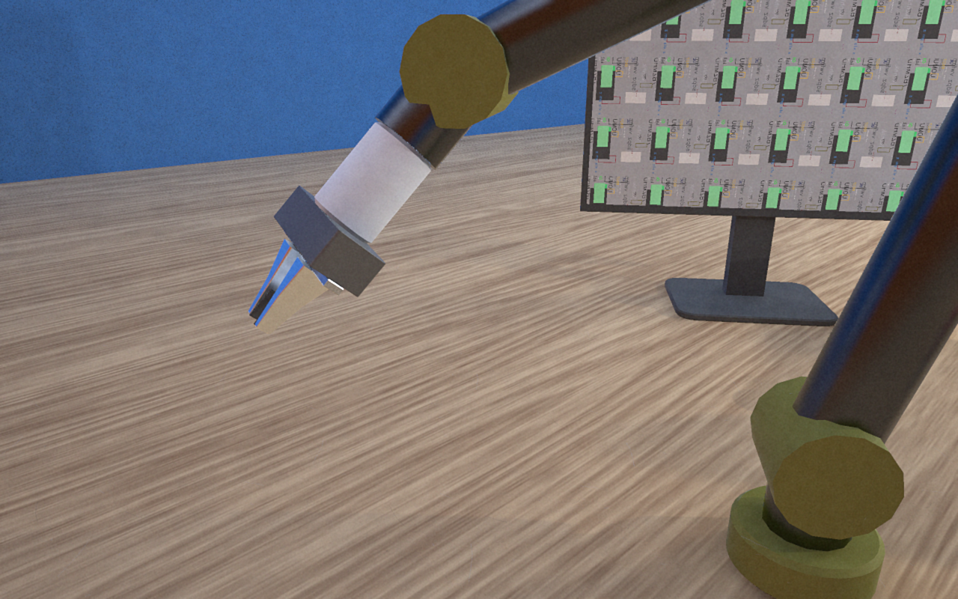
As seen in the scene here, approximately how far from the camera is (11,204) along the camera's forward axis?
166.6 cm

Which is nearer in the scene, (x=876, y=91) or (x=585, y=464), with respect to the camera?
(x=585, y=464)

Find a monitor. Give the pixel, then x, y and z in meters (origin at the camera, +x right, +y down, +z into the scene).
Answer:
[768, 129], at (0.396, -0.233, 0.930)

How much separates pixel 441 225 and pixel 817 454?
3.678 feet

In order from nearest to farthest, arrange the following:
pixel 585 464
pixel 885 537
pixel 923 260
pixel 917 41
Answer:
1. pixel 923 260
2. pixel 885 537
3. pixel 585 464
4. pixel 917 41

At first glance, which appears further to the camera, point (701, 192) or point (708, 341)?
point (701, 192)

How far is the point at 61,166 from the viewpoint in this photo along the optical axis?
2.018 meters

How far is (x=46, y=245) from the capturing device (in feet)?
4.281

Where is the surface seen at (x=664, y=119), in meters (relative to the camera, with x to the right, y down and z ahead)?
(0.258, -0.250, 0.942)

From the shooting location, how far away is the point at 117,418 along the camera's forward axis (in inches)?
27.16

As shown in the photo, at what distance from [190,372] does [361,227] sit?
41.0cm

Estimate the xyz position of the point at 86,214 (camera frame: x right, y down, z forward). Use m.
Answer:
(-0.902, -0.195, 1.561)

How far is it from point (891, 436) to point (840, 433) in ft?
1.011

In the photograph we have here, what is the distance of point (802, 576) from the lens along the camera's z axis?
0.445 meters

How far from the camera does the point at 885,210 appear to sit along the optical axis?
0.947 meters

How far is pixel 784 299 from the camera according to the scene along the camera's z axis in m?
1.008

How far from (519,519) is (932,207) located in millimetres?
356

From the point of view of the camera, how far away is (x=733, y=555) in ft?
1.608
